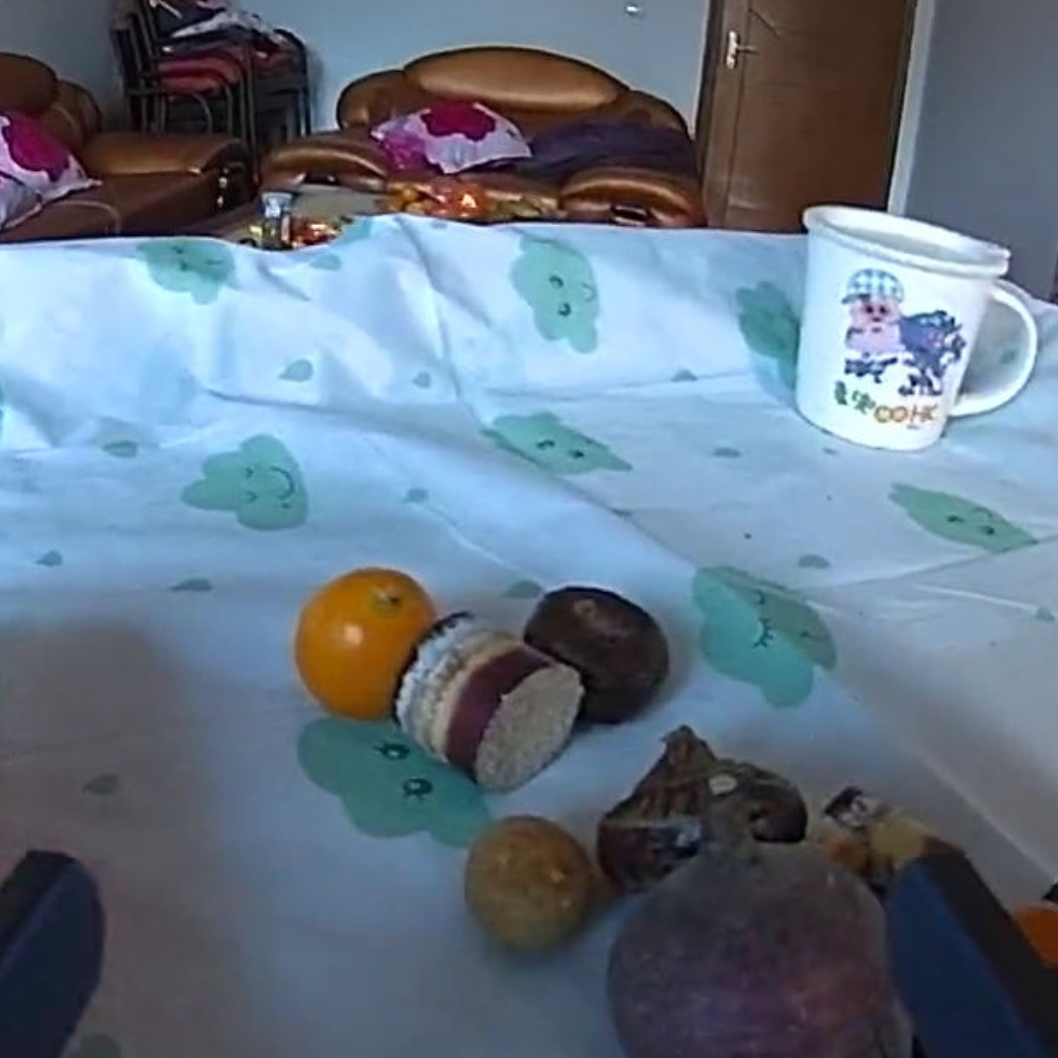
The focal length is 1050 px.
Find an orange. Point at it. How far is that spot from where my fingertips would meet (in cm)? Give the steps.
Where the fingertips would meet: at (487, 850), depth ≈ 13.1 cm
Orange: at (352, 645), depth ≈ 24.2 cm
Forward = object depth − fingertip depth = 24.2 − 13.1 = 11.1 cm
Right of the fingertips ≈ -3.2 cm
Down from the fingertips ≈ -1.9 cm
Distance = √(forward² + right² + down²) = √(11.1² + (-3.2)² + (-1.9)²) = 11.7 cm
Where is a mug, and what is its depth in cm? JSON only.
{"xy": [895, 288], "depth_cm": 41.9}
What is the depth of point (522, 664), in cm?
23.1
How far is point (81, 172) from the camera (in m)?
2.962
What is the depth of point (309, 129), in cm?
415.1
